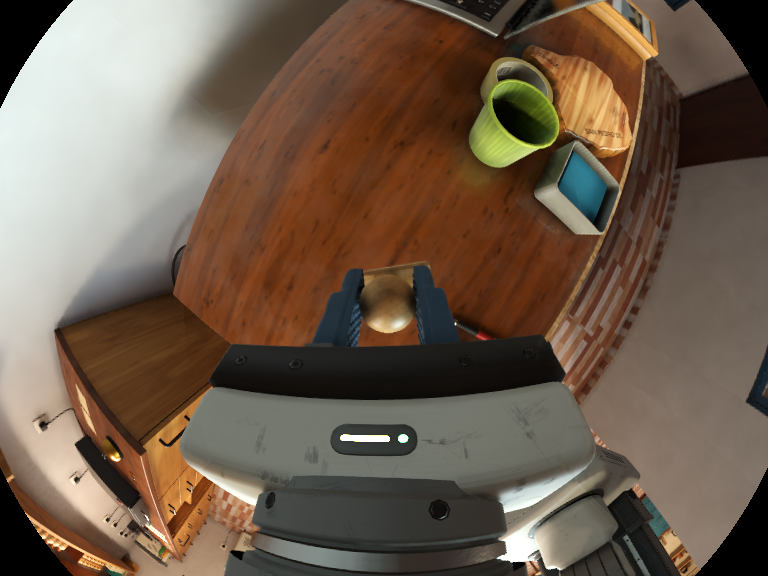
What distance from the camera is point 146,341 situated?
2.145 feet

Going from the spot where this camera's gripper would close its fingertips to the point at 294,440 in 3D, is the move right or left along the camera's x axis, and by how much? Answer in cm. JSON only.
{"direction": "left", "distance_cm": 2.4}

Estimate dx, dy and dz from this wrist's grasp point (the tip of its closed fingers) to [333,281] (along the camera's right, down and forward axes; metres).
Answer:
(-0.070, -0.004, 0.168)

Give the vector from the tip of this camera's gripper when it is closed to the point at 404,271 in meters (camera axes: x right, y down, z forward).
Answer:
(0.011, -0.007, 0.017)

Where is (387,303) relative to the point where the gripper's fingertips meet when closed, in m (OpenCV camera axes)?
(-0.001, 0.012, -0.039)

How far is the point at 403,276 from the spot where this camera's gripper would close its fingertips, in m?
0.02

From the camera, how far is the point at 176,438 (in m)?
0.49

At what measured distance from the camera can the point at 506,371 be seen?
0.06m

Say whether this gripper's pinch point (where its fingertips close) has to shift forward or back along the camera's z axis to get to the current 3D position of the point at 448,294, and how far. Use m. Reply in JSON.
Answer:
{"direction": "forward", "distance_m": 0.163}

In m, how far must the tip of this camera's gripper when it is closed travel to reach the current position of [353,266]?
0.17

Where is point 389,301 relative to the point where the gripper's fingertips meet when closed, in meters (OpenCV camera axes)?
(0.000, 0.011, -0.039)

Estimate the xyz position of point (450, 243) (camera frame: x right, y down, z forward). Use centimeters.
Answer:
(8.5, -5.7, 31.5)

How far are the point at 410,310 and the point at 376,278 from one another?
25mm

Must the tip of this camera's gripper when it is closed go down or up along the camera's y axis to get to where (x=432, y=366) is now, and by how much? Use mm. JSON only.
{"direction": "down", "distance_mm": 27}

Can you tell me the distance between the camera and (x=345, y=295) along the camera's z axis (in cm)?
13.0

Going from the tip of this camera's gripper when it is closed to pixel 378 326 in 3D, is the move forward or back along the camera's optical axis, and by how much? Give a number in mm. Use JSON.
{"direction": "back", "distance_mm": 33}

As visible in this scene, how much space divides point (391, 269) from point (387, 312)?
0.06 m

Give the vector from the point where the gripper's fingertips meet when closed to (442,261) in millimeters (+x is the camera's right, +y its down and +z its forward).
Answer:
(72, -29, 156)

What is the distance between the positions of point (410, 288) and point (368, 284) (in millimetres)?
22

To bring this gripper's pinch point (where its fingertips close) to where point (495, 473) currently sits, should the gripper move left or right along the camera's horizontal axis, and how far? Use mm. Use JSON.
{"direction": "right", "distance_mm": 20}
